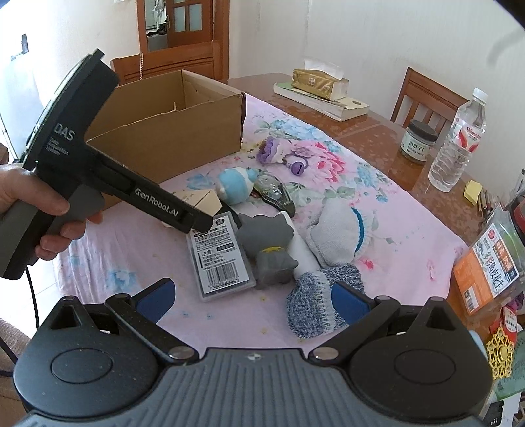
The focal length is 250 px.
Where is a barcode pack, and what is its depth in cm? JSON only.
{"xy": [223, 269], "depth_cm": 23.2}
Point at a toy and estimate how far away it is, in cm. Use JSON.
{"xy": [265, 237], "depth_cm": 23.4}
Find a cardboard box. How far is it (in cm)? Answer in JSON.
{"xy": [166, 125], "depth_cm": 27.8}
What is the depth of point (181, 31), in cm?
185.2
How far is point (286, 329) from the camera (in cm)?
21.0
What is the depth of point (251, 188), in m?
0.298
